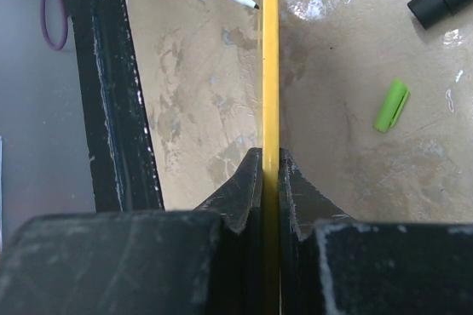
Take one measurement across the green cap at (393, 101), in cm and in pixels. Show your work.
Real size ≈ 4.1 cm
Edge pixels: (380, 131), (403, 82)
Apparent size = √((403 − 380)² + (131 − 82)²) = 54 px
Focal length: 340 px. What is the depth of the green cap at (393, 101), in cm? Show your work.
Depth = focal length × real size ÷ apparent size = 340 × 4.1 ÷ 54 = 25.8 cm
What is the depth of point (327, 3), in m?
0.304
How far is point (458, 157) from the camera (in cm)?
24.0
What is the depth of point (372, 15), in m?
0.282
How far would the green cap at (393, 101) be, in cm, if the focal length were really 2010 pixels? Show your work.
Depth = focal length × real size ÷ apparent size = 2010 × 4.1 ÷ 54 = 152.6 cm
